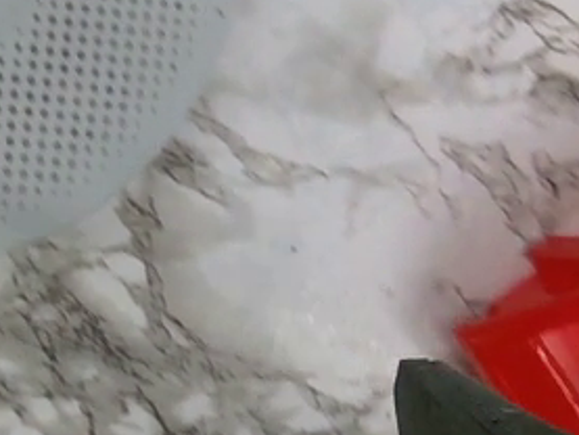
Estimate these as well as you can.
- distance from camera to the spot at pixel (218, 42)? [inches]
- It's 10.0 in away.
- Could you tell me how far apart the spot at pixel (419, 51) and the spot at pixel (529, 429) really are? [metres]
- Straight line: 0.252 m.
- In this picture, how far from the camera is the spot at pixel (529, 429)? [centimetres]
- 11.0 cm from the camera.
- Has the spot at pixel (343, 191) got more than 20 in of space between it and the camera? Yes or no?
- no
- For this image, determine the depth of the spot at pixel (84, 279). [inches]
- Roughly 12.1 in from the viewpoint.
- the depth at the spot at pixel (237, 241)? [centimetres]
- 32.2 cm, roughly.
